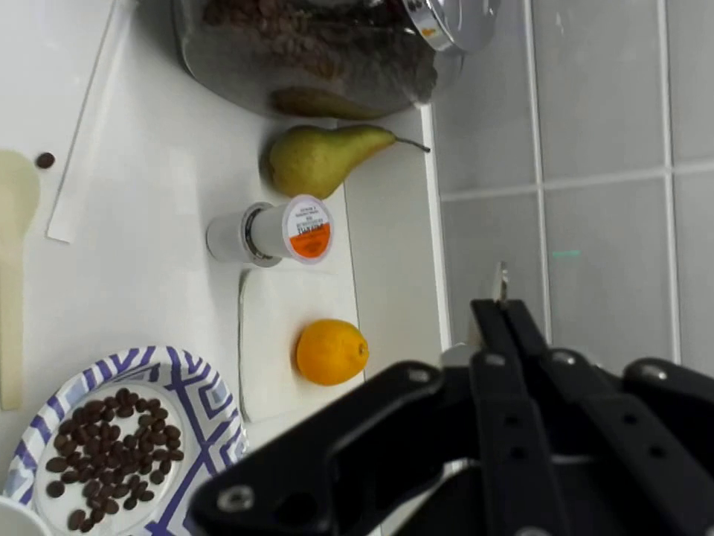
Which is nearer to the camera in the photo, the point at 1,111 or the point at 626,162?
the point at 1,111

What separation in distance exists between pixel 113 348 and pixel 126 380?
0.026m

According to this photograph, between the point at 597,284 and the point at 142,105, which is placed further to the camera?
the point at 597,284

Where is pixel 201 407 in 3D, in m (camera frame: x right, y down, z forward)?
(-0.109, 0.099, 0.397)

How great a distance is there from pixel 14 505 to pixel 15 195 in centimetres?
18.0

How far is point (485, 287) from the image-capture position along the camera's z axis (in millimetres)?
529

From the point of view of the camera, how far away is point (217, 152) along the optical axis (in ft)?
1.478

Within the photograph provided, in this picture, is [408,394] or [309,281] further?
[309,281]

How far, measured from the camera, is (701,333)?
0.439 metres

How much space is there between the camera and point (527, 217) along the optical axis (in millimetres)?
507

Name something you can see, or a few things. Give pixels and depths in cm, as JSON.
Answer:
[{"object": "bowl", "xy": [207, 394], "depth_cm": 39.3}, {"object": "single bean", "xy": [46, 160], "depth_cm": 34.6}, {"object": "white napkin", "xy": [263, 357], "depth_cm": 46.9}]

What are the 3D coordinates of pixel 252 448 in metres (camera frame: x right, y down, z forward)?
(-0.086, 0.149, 0.459)

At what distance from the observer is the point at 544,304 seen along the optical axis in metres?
0.505

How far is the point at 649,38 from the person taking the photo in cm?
44.2

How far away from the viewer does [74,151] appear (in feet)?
1.184

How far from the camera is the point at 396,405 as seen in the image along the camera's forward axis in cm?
10.8

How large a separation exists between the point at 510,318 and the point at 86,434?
0.304m

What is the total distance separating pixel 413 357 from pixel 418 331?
2.8cm
